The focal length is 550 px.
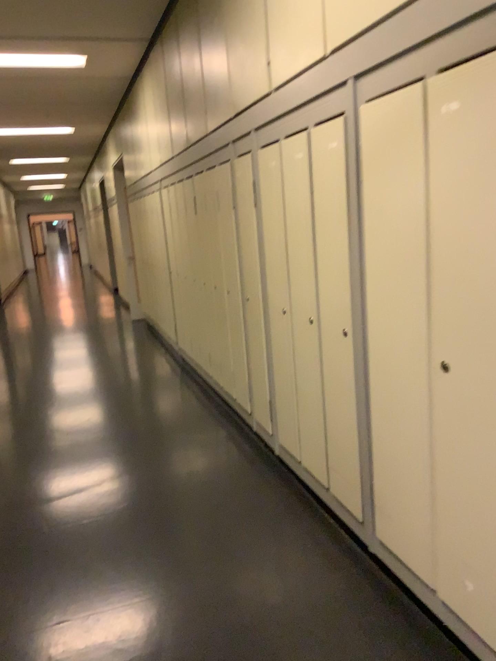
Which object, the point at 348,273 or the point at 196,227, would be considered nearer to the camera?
the point at 348,273

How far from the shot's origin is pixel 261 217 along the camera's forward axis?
9.53 feet

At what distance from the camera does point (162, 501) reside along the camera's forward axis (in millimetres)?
2824

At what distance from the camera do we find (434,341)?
5.32 ft

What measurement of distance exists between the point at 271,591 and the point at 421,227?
1470 mm

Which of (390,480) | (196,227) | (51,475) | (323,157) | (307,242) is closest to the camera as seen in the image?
(390,480)

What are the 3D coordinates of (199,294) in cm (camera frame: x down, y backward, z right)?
(-24, -451, -39)

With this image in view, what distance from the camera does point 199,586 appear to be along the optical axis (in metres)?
2.17

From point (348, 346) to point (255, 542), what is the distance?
99 centimetres

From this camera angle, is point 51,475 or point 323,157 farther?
point 51,475

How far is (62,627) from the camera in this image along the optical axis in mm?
1989

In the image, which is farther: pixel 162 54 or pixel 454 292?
pixel 162 54

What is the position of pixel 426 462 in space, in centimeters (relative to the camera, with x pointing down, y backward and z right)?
(44, -174, 57)

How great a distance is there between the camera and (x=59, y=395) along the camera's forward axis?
4660 mm

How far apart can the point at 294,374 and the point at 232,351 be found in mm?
1065

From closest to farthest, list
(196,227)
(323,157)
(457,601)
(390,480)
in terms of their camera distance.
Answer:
(457,601), (390,480), (323,157), (196,227)

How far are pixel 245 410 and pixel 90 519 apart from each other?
130cm

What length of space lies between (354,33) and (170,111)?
3.08 meters

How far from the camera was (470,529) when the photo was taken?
5.15 feet

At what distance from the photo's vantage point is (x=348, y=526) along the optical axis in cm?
240

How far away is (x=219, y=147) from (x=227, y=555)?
2397mm

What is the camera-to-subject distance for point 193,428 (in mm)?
3779

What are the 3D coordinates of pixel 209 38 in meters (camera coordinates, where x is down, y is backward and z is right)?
(-1.74, -3.34, -0.23)
